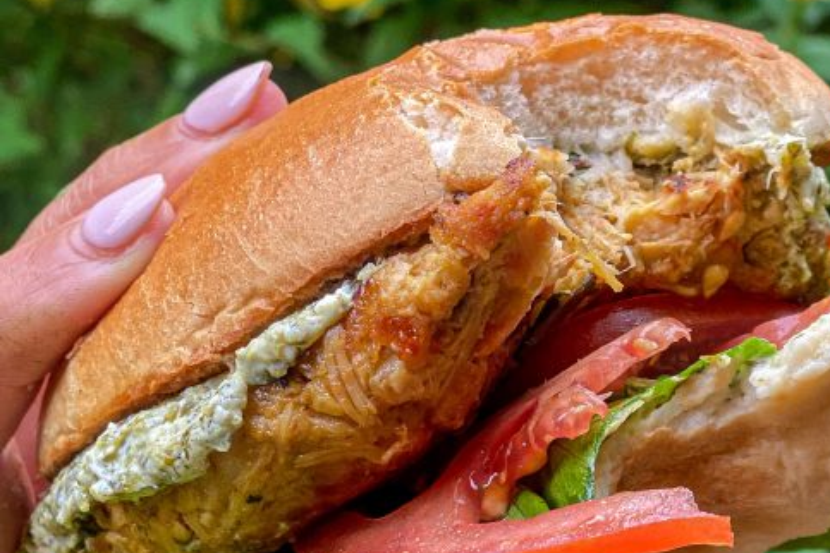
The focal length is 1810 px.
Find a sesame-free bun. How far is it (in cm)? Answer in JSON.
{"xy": [404, 174], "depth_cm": 22.0}
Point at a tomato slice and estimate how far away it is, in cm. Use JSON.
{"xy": [487, 490], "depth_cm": 23.2}
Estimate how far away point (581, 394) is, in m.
0.23
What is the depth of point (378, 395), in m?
0.22
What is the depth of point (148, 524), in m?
0.24
